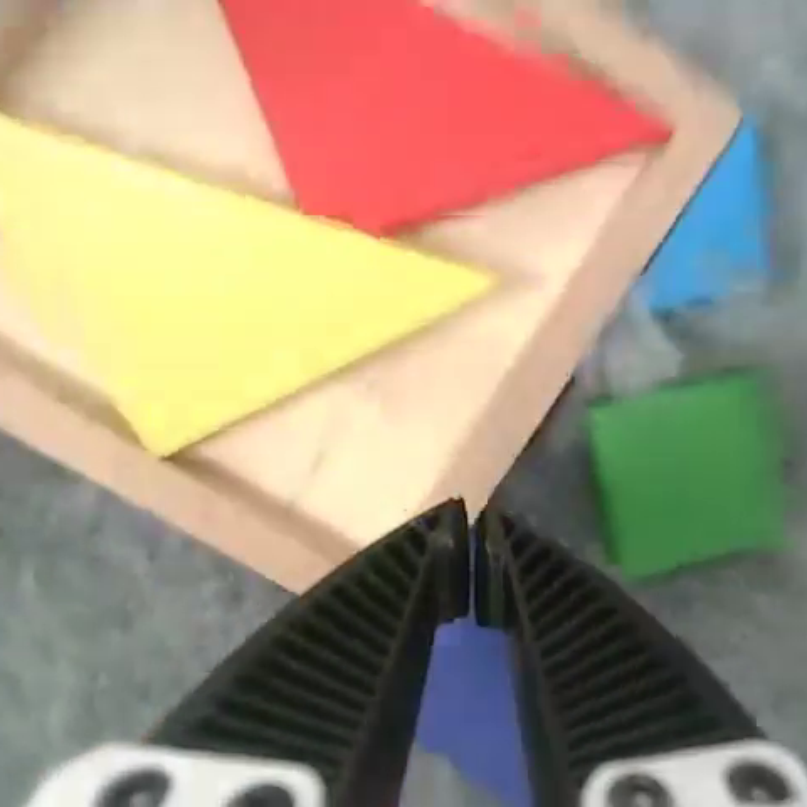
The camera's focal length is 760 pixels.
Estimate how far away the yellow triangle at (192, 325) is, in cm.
13.6
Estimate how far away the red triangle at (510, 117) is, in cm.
13.8
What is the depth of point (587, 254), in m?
0.15
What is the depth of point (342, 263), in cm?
13.8
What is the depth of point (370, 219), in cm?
13.8
